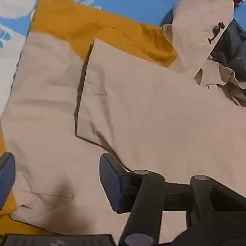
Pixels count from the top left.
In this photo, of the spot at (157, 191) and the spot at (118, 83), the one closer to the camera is the spot at (157, 191).
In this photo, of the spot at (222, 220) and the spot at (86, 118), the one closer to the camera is the spot at (222, 220).
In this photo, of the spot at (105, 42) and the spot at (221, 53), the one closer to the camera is the spot at (105, 42).
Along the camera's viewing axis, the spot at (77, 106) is 27.3 cm out.
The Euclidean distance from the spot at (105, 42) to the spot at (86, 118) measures 9.7 cm.
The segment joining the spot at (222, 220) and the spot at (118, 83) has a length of 23.4 cm.
